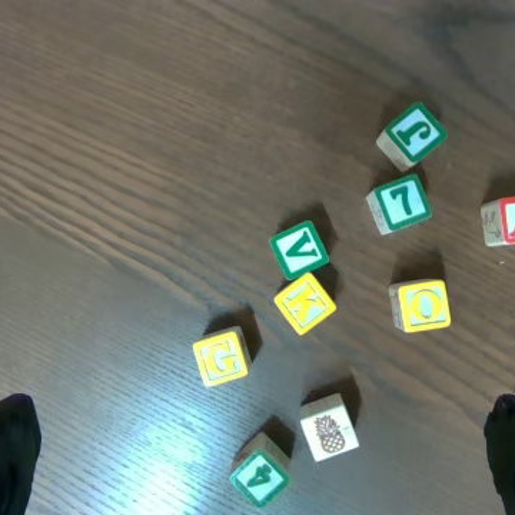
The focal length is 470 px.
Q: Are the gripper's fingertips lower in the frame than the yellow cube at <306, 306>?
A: yes
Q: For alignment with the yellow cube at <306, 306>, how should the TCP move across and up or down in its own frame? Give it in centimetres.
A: 3.2 centimetres to the right; 8.8 centimetres down
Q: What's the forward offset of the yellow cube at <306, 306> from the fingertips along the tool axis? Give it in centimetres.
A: 18.4 centimetres
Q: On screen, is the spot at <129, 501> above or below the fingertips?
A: below
